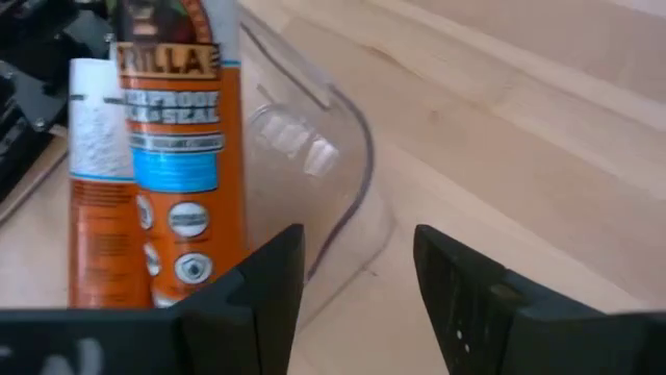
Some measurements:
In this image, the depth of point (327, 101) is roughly 25.1 cm.
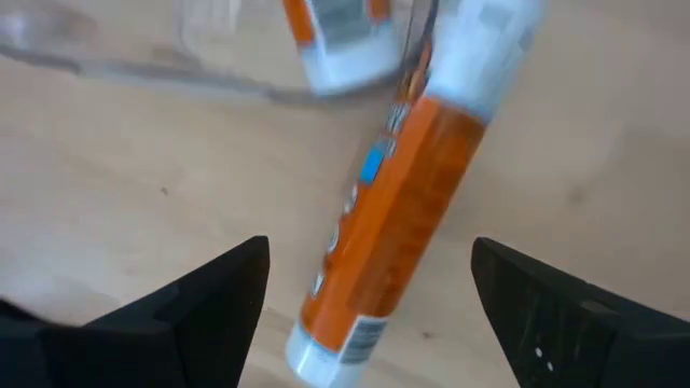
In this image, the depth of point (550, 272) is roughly 7.7 cm.
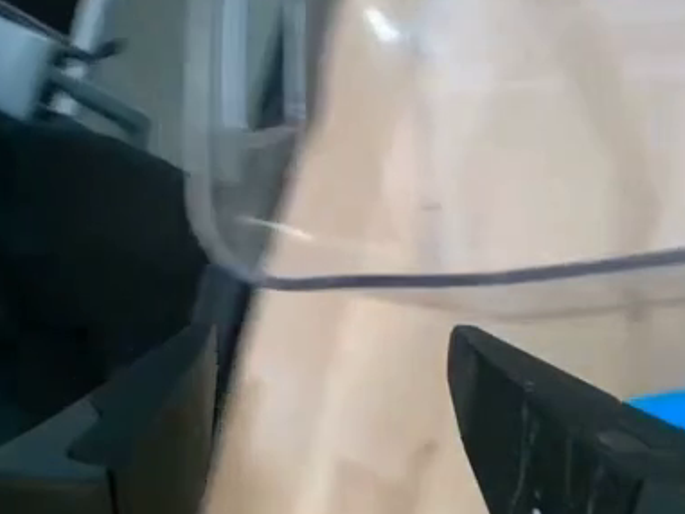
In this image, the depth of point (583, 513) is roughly 7.0 cm.
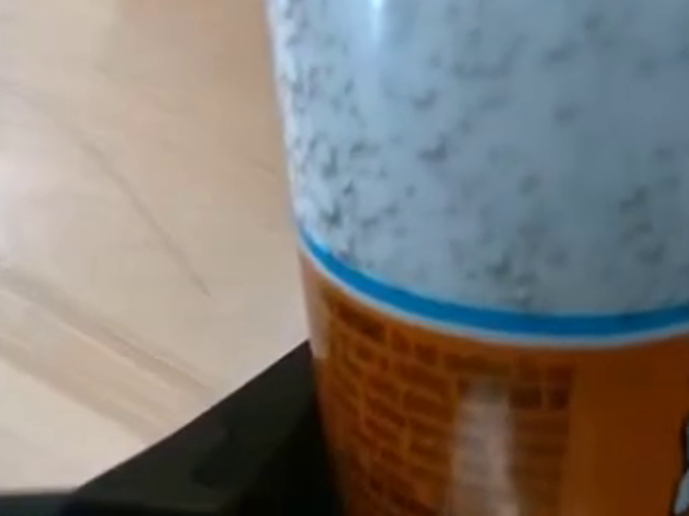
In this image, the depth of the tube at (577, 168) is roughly 4.7 cm.
